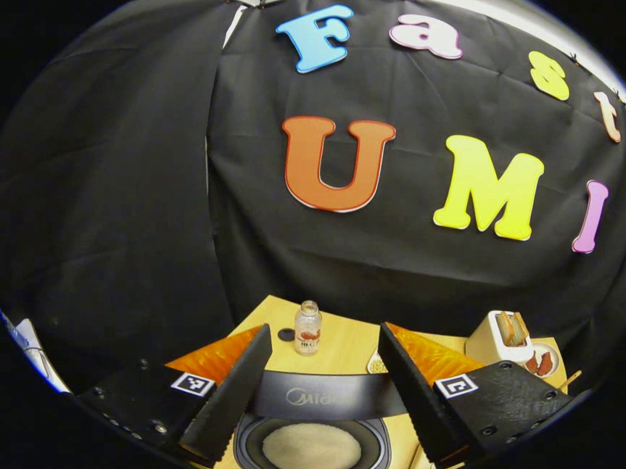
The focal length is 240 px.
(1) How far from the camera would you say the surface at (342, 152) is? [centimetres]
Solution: 58.9
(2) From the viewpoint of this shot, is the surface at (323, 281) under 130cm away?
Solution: yes
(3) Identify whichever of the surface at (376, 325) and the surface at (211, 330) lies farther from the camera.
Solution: surface at (211, 330)
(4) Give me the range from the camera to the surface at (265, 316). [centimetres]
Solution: 62.3
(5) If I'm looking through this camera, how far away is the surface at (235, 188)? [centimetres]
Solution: 68.8
